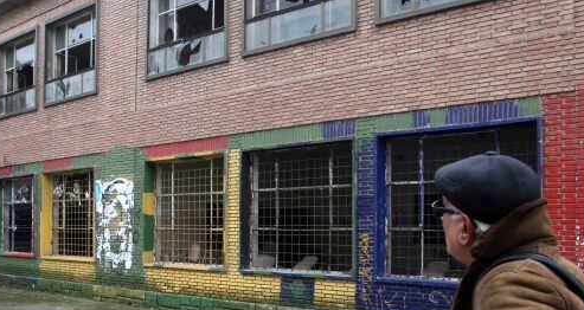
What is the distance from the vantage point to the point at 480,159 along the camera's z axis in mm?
1907

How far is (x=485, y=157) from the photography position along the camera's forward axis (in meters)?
1.91

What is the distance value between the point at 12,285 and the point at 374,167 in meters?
10.4

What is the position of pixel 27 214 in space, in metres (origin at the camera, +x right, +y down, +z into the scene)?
(-6.24, 1.41, 16.04)

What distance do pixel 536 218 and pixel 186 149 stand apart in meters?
10.1

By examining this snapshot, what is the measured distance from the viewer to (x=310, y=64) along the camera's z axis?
984 centimetres

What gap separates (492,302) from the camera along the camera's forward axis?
5.66 feet

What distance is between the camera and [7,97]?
664 inches

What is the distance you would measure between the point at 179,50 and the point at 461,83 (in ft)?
18.8

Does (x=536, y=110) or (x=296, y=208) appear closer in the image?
(x=536, y=110)

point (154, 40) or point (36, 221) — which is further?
point (36, 221)

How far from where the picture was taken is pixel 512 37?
7828mm

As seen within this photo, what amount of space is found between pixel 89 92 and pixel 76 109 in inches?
26.7

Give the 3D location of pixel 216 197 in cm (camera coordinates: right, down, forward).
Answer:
(-128, 71, 1145)

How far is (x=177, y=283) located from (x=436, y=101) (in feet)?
18.9

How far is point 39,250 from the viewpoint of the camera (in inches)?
595

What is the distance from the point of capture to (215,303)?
10775 millimetres

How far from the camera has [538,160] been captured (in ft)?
24.9

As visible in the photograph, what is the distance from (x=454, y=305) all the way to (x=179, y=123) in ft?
33.4

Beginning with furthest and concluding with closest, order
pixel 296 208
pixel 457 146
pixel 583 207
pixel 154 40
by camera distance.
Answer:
pixel 154 40 → pixel 296 208 → pixel 457 146 → pixel 583 207

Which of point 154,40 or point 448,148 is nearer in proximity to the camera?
point 448,148

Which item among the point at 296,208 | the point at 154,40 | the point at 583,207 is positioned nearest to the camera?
the point at 583,207

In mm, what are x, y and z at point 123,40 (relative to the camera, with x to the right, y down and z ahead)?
(-3280, -2231, 13193)
